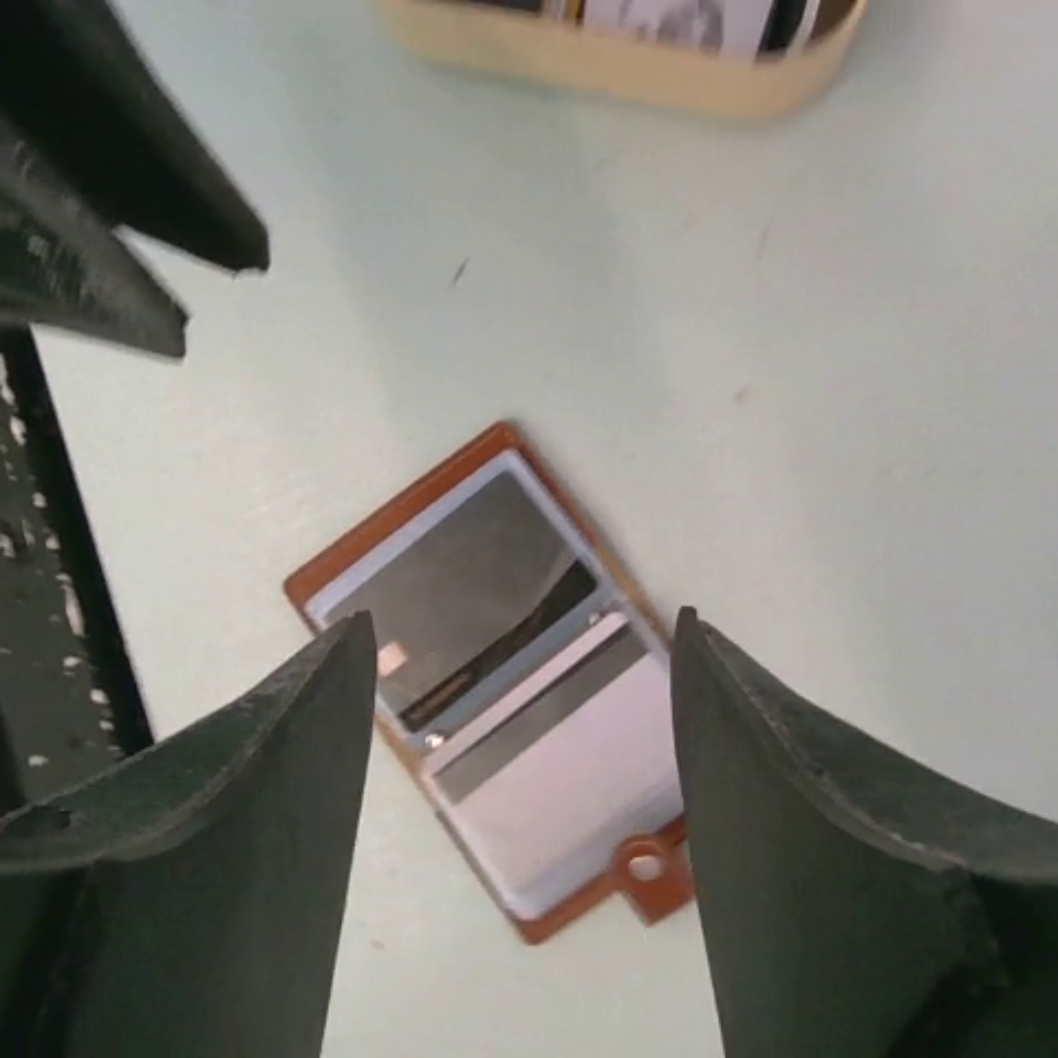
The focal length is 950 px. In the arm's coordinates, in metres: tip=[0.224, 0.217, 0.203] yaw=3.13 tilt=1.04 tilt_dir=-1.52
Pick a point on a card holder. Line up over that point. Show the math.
Card holder: at (525, 644)
Spot straight below the gripper: (579, 653)
Offset right in the picture ≈ -0.019 m
Offset up in the picture ≈ 0.003 m
Picture right, in the arm's axes = (cos(yaw), sin(yaw)) = (cos(3.13), sin(3.13)) = (-1.000, 0.012)
Picture up, in the arm's axes = (-sin(yaw), cos(yaw)) = (-0.012, -1.000)
Move = offset right × picture right + offset up × picture up = -0.019 × (-1.000, 0.012) + 0.003 × (-0.012, -1.000) = (0.019, -0.003) m
New position = tip + move = (0.224, 0.217) + (0.019, -0.003) = (0.243, 0.214) m
Length of the move = √(0.019² + (-0.003)²) = 0.019 m
Lined up before the move (within 0.02 m)? 0.019 < 0.02, so yes
